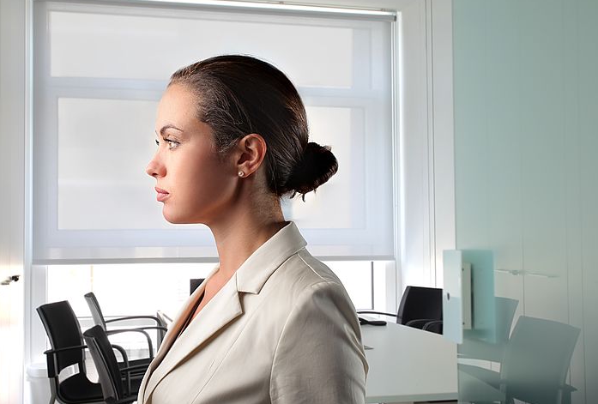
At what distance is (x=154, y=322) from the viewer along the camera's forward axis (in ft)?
20.7

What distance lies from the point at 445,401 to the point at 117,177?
4009 millimetres

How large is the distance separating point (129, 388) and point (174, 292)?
290cm

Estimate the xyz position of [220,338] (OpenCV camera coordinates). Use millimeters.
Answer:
(-122, 213, 1088)

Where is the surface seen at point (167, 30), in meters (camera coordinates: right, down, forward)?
(-1.17, -1.53, 6.26)

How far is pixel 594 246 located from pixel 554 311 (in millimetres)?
172

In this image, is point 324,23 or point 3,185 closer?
point 3,185

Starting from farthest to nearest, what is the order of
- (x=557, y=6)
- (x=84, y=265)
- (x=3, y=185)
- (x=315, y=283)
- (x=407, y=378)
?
(x=84, y=265), (x=3, y=185), (x=407, y=378), (x=557, y=6), (x=315, y=283)

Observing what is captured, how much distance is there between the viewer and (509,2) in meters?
1.55

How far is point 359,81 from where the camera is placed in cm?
670

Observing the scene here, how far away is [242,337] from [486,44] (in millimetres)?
961

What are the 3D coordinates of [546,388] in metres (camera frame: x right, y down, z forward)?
(0.51, 0.38, 1.45)

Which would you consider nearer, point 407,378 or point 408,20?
point 407,378

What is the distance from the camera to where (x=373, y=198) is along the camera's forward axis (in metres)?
6.70

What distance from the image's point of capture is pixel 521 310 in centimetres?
149

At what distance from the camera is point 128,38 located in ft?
20.2

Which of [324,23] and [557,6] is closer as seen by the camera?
[557,6]

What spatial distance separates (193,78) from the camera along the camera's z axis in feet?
3.83

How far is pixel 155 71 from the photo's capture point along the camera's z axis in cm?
623

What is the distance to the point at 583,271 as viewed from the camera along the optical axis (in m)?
1.33

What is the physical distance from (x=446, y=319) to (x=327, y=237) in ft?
15.7

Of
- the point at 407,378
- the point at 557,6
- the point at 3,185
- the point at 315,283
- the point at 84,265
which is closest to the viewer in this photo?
the point at 315,283

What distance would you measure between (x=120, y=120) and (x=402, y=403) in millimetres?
4137
